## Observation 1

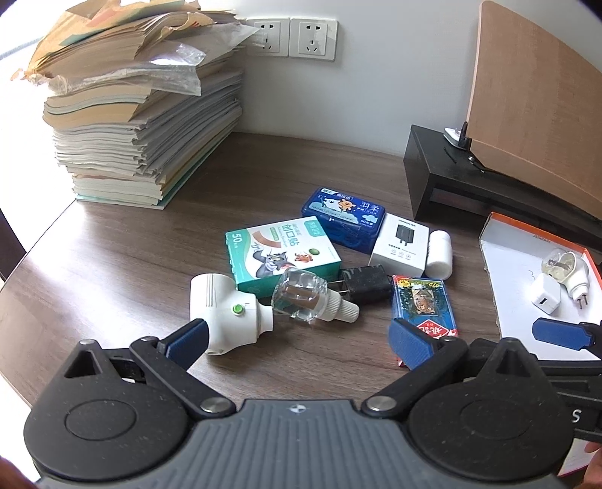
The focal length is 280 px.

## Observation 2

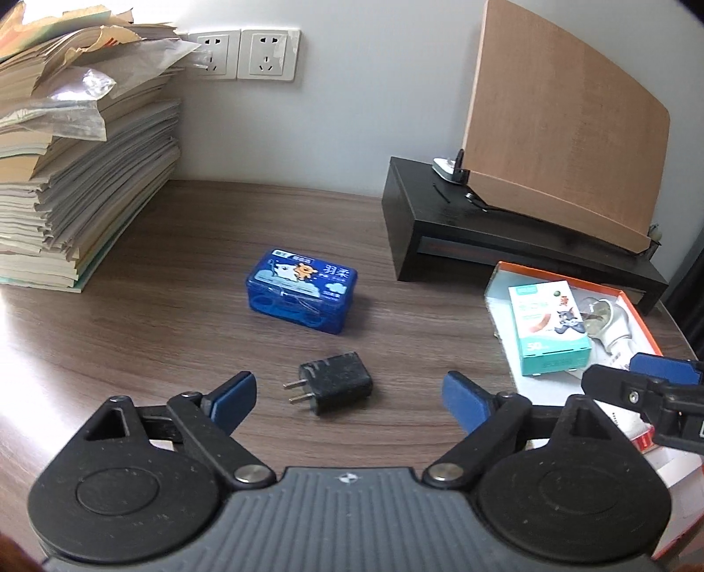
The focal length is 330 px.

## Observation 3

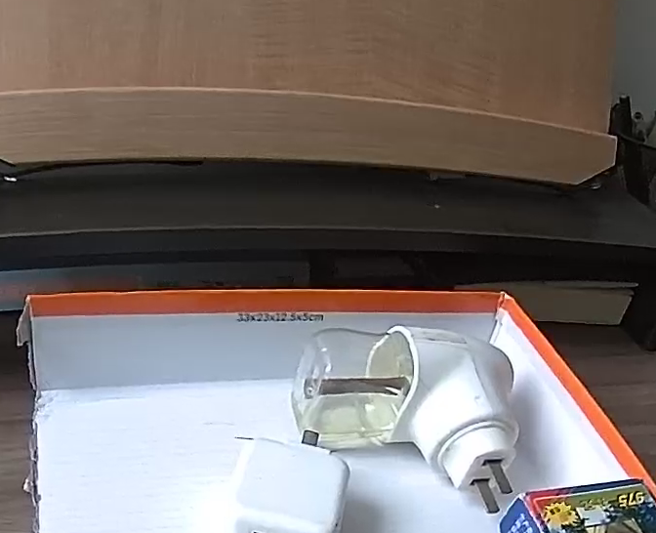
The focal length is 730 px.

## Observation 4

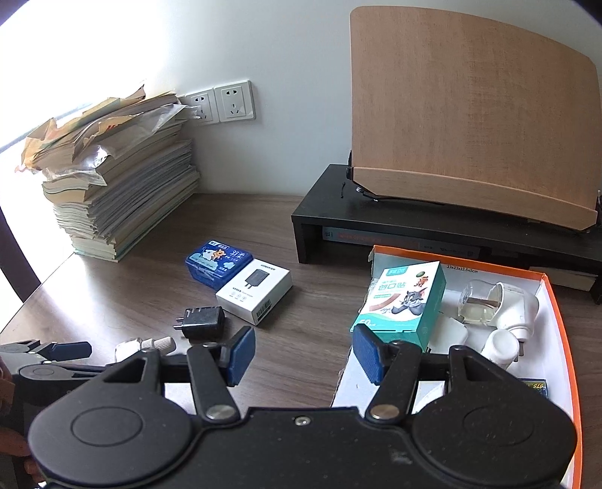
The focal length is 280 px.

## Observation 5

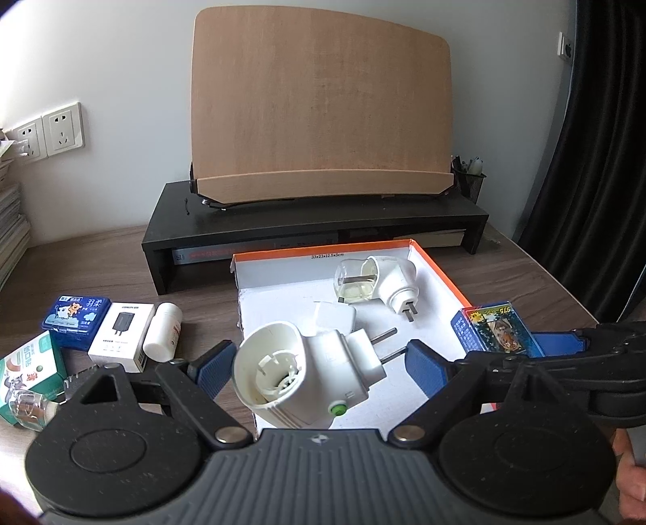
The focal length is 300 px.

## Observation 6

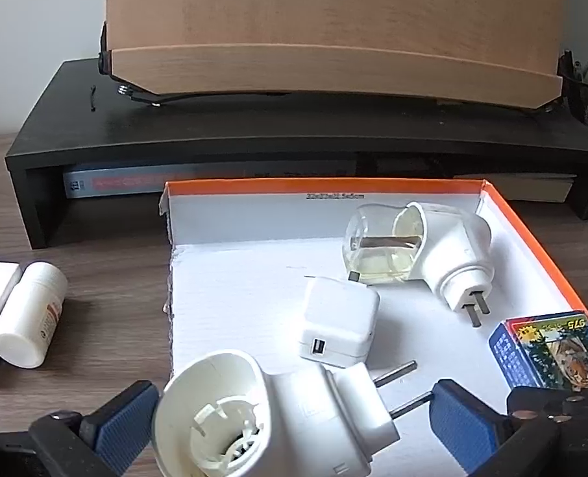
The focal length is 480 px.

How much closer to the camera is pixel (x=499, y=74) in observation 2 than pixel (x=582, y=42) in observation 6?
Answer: 24.3 cm
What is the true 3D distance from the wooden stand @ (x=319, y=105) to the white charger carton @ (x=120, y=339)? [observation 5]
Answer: 35.8 cm
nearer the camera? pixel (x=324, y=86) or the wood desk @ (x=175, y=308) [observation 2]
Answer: the wood desk @ (x=175, y=308)
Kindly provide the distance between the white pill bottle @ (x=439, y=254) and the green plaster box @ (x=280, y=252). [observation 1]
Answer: 16.8 cm
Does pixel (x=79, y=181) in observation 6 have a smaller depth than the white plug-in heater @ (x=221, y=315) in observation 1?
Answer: no
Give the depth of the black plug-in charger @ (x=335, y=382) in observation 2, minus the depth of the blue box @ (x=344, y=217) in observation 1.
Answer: -8.0 cm
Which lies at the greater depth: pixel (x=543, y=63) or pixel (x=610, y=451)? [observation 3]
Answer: pixel (x=543, y=63)
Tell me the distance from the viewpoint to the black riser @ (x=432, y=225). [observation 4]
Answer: 29.6 cm
